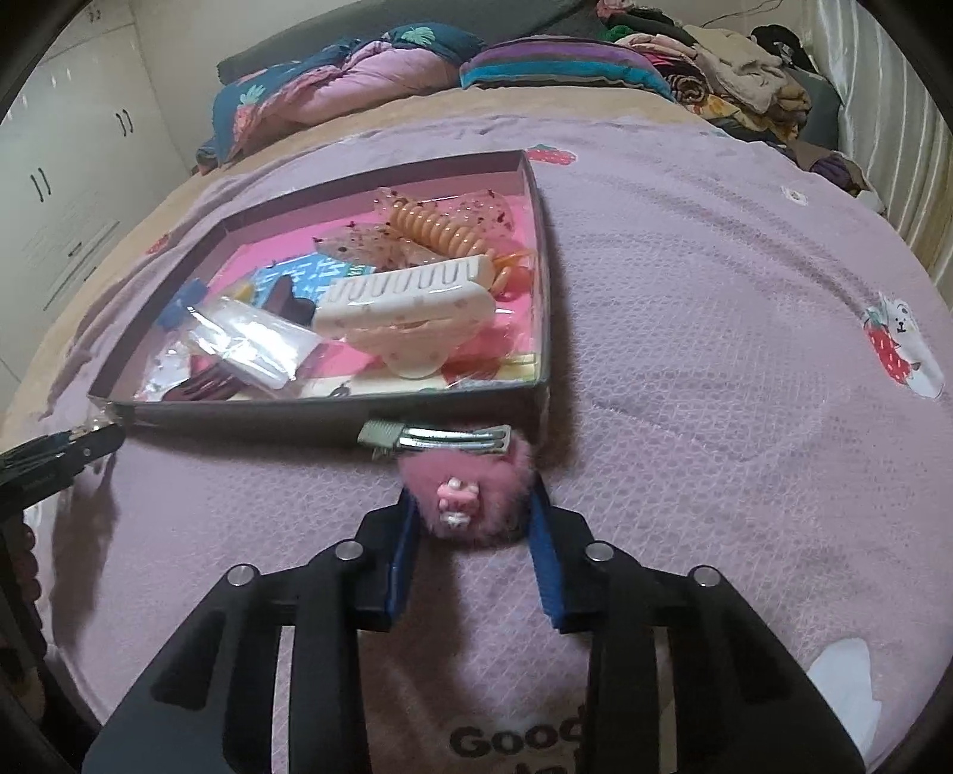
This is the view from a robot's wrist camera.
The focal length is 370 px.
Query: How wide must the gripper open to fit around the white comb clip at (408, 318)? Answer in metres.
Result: Maybe 0.046 m.
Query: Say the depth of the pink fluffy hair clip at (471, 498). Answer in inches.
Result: It's about 3.8 in away.
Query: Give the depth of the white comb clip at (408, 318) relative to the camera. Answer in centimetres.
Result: 13.6 cm.
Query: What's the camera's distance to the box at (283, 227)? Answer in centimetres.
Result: Roughly 28.4 cm from the viewpoint.
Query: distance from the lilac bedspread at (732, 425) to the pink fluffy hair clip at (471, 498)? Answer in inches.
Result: That's roughly 4.1 in.
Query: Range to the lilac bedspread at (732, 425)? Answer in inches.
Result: It's roughly 4.5 in from the lens.
